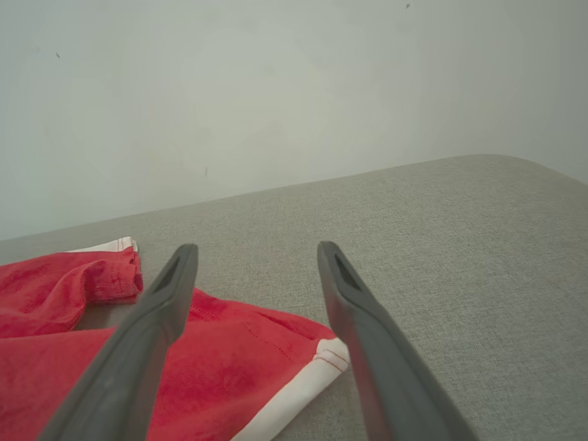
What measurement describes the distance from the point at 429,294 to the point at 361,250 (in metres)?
0.068

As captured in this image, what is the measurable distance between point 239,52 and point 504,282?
1.651ft

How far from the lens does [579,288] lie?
0.684 feet

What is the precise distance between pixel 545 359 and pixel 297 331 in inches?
5.63

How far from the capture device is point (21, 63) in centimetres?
48.7

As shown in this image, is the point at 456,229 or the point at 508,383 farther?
the point at 456,229

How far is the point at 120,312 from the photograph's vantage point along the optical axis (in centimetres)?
23.4

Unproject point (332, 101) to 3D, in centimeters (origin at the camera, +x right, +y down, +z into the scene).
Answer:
(6.9, -21.4, 56.5)

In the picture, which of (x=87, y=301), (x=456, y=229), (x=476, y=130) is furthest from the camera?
(x=476, y=130)

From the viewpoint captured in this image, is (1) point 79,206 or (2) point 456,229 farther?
(1) point 79,206

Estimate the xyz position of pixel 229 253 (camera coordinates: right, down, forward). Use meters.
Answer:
(-0.062, 0.032, 0.288)

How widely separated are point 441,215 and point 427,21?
389mm

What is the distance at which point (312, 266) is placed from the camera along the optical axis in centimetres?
25.4

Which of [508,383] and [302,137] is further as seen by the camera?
[302,137]

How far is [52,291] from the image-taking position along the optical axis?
0.765 ft

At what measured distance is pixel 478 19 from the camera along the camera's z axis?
0.523 meters

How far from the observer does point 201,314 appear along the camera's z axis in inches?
8.64

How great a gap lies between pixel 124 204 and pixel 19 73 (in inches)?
11.23

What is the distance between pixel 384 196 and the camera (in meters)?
0.361

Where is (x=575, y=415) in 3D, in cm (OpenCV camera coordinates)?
(13.9, 9.6, 14.2)

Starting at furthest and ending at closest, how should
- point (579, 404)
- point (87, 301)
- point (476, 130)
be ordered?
point (476, 130) → point (87, 301) → point (579, 404)

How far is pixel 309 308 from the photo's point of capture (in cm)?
21.5

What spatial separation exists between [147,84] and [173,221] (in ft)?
0.976
